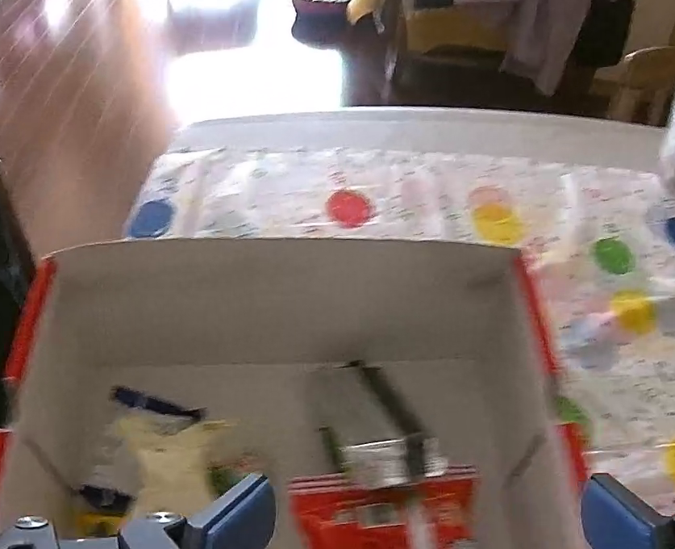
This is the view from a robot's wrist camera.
Which is nearest the camera out of pixel x=45, y=270 and pixel x=574, y=295?
Answer: Between pixel x=45, y=270 and pixel x=574, y=295, the one closer to the camera is pixel x=45, y=270.
So how far away from us is pixel x=274, y=69 in this picture? Measure in cm. A rough figure will do.
Answer: The estimated depth of pixel x=274, y=69 from the camera is 230 centimeters.
checking depth order, pixel x=536, y=513 or pixel x=281, y=220 nearer the camera?
Answer: Of pixel x=536, y=513 and pixel x=281, y=220, the one in front from the camera's view is pixel x=536, y=513.
Say which is nearer to the lens: pixel x=478, y=331 or pixel x=654, y=161.
Answer: Between pixel x=478, y=331 and pixel x=654, y=161, the one closer to the camera is pixel x=478, y=331.
